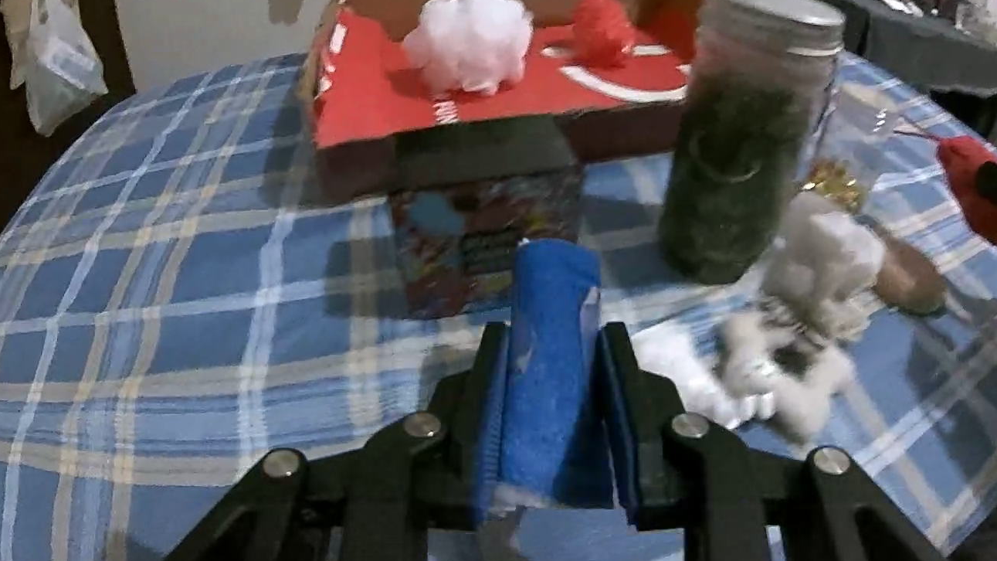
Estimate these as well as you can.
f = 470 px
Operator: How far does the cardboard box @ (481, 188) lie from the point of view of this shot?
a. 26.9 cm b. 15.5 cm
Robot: b. 15.5 cm
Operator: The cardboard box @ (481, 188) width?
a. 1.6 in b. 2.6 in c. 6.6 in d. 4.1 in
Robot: b. 2.6 in
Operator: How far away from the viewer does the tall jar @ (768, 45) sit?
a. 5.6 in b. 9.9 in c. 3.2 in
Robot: a. 5.6 in
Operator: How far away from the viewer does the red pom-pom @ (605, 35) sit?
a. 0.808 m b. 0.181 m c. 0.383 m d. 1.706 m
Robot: c. 0.383 m
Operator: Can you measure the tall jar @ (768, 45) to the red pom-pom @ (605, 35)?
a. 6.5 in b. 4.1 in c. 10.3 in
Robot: c. 10.3 in
